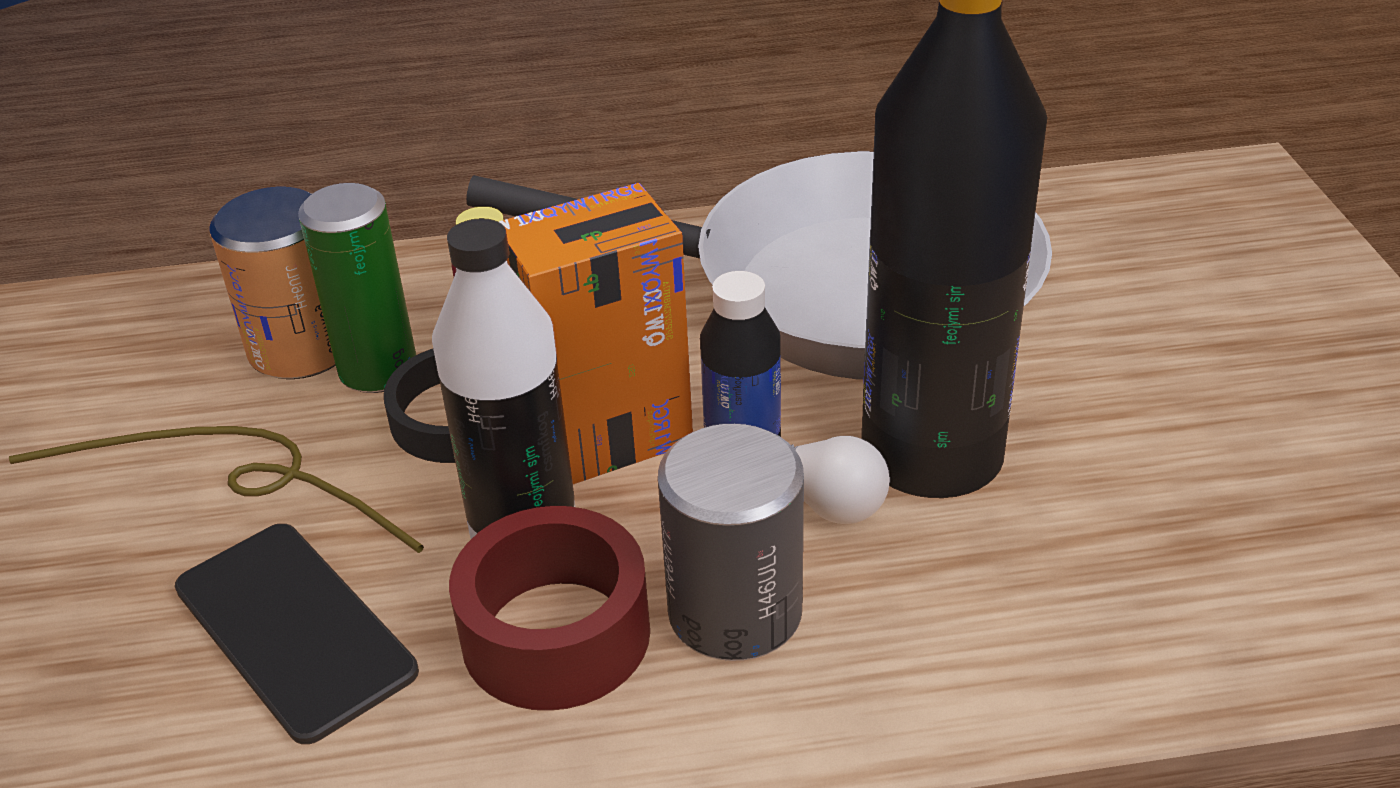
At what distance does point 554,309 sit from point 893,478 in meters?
0.23

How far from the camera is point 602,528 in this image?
2.621 ft

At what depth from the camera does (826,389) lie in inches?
37.71

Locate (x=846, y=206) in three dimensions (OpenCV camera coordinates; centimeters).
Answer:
(11.0, -14.1, 110.4)

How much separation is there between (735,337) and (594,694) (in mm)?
219

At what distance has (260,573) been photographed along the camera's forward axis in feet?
2.75

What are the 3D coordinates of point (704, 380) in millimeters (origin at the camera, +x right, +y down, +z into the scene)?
(3, -8, 877)

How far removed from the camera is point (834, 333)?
3.271ft

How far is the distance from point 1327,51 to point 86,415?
232.1 centimetres

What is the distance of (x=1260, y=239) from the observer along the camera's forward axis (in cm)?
107.1

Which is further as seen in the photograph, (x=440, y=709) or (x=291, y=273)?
(x=291, y=273)

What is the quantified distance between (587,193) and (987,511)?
1561mm

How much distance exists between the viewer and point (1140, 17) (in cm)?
274.0

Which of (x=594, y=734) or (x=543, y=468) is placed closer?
(x=594, y=734)

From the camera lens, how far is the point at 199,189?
239.2 cm

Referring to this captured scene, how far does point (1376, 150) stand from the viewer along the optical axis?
7.700 ft

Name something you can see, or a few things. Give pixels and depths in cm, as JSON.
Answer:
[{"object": "bottle", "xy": [741, 356], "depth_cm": 84.9}, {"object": "box", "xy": [611, 322], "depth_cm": 83.6}]

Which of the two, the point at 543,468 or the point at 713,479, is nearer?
the point at 713,479
